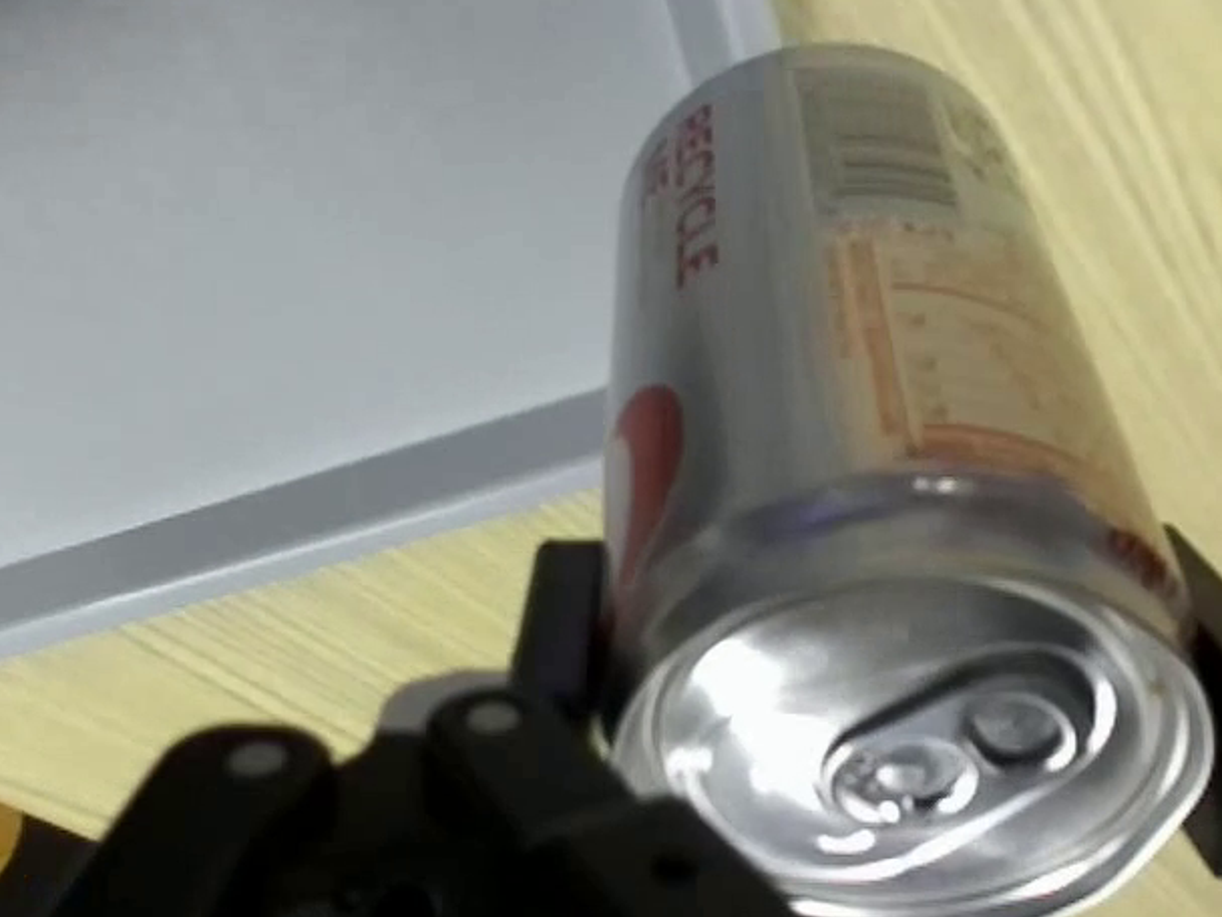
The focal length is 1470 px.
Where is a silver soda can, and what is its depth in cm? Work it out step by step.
Position in the image: (915, 710)
Edges: (612, 604), (1106, 406)
Apparent span = √((1106 - 612)² + (604 - 406)²) = 532 px
Real span ≈ 5.3 cm
Depth = focal length × real span / apparent span = 1470 × 5.3 / 532 = 14.6 cm
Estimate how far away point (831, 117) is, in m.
0.178
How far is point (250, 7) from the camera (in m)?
0.292
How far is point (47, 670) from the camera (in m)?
0.438
